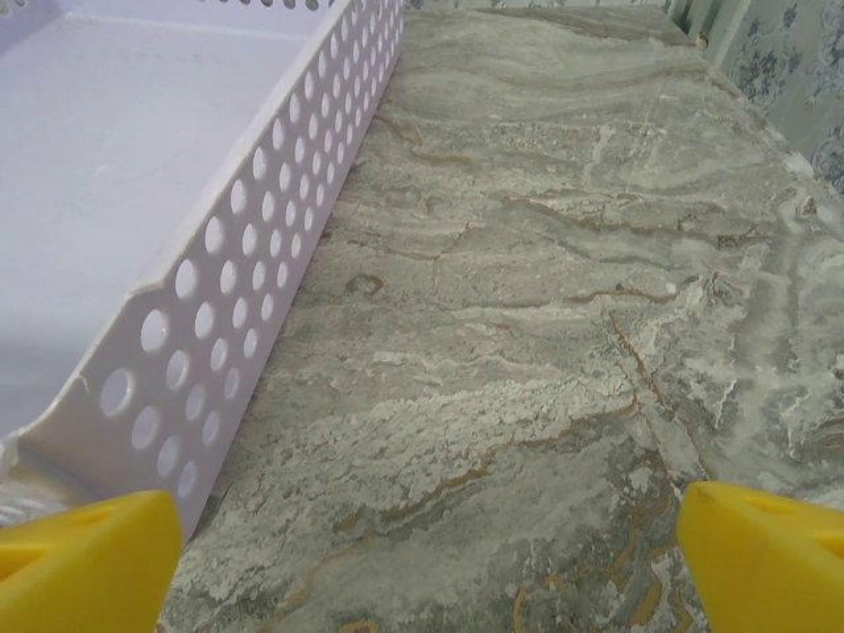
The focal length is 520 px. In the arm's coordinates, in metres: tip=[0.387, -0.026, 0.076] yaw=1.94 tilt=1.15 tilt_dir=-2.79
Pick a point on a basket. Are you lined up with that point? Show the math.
Basket: pixel (180, 135)
Where the gripper would land if lowered vertically: (425, 592)
Error right in the image ≈ -0.122 m
Error up in the image ≈ 0.209 m
Image right, in the arm's axes = (cos(yaw), sin(yaw)) = (cos(1.94), sin(1.94)) = (-0.361, 0.933)
Image up, in the arm's axes = (-sin(yaw), cos(yaw)) = (-0.933, -0.361)
Move = error right × image right + error up × image up = -0.122 × (-0.361, 0.933) + 0.209 × (-0.933, -0.361) = (-0.151, -0.189) m
New position = tip + move = (0.387, -0.026) + (-0.151, -0.189) = (0.236, -0.215) m
Distance to move = √((-0.151)² + (-0.189)²) = 0.242 m
Lined up (within 0.02 m)? 0.242 ≥ 0.02, so no
